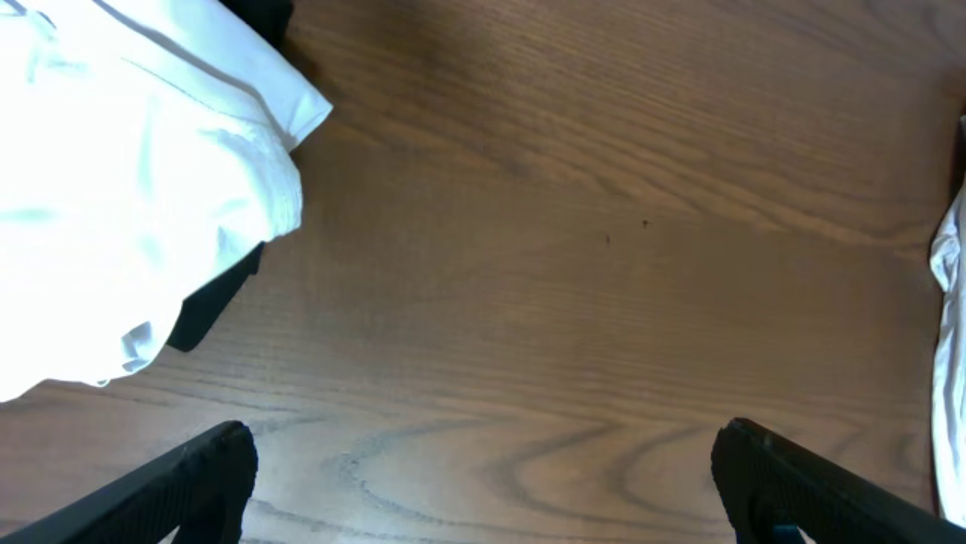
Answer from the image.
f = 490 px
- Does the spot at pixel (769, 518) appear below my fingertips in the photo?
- Yes.
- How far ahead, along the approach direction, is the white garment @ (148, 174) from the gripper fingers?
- About 139 mm.
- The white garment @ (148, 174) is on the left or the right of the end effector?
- Hmm, left.
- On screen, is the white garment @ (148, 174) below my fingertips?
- No.
